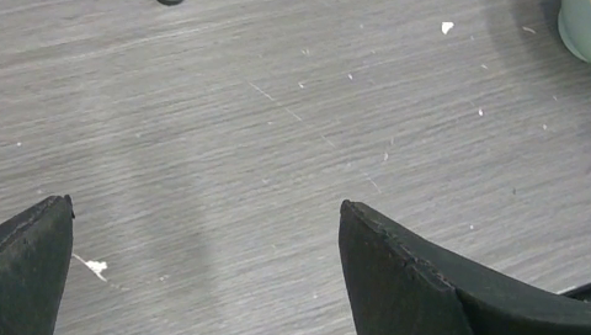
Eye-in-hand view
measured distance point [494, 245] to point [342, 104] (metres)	0.134
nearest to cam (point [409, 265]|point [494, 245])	point [409, 265]
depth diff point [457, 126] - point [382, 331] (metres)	0.256
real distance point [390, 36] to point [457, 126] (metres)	0.074
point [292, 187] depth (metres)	0.330
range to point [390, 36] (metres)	0.366
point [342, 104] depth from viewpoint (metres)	0.348
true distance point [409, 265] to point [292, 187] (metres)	0.230
